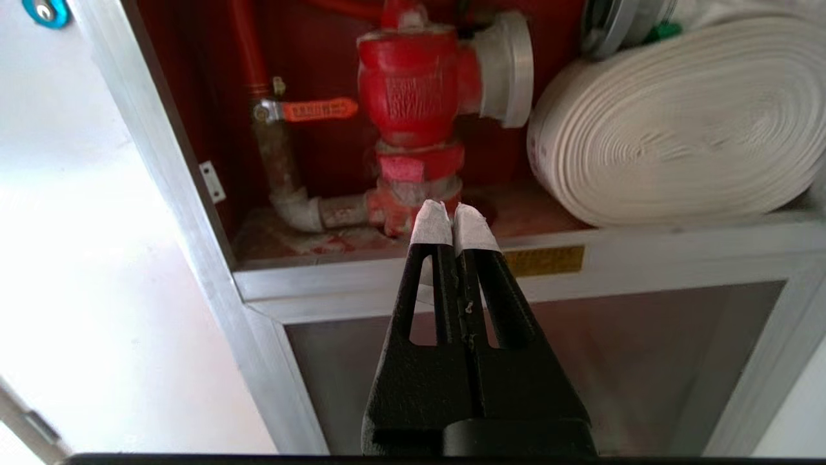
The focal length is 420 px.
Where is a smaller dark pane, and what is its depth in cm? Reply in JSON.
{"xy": [581, 361], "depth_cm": 50.9}
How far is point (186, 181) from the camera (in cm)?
37.3
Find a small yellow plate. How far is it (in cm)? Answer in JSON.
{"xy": [545, 260], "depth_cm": 42.2}
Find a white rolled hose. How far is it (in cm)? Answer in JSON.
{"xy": [671, 130], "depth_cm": 39.8}
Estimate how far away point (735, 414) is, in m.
0.564
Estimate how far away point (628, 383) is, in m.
0.531
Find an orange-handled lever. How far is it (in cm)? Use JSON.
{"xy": [316, 110], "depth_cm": 39.1}
